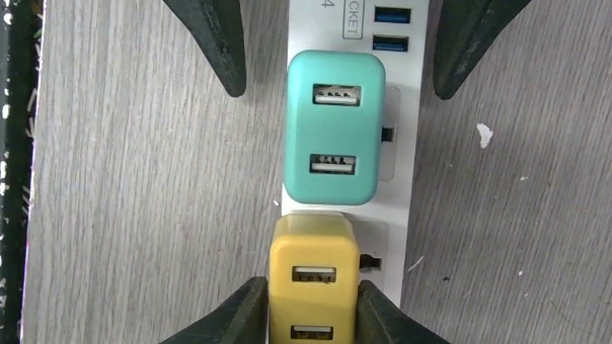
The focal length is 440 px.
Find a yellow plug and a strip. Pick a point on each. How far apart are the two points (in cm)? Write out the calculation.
Yellow plug: pixel (314, 287), depth ≈ 12.4 cm
Strip: pixel (399, 190), depth ≈ 16.4 cm
Offset across the image ≈ 4.5 cm
Depth offset = 16.4 − 12.4 = 4.0 cm
Distance = √(offset across the image² + depth offset²) = √(4.5² + 4.0²) = 6.0 cm
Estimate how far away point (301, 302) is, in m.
0.125
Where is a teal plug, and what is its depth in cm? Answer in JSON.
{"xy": [336, 125], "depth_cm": 11.5}
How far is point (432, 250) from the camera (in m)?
0.203
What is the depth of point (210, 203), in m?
0.194
